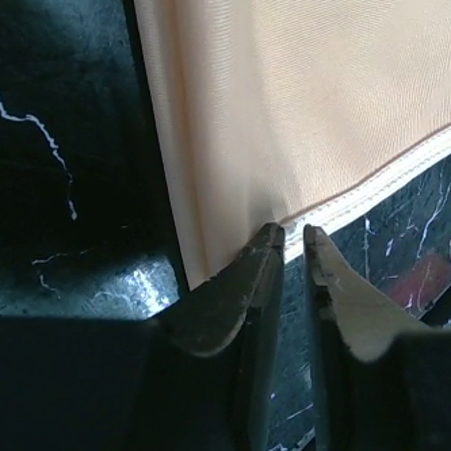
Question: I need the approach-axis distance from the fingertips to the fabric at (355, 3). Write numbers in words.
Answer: thirty-eight millimetres

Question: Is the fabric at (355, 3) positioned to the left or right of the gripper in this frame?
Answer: right

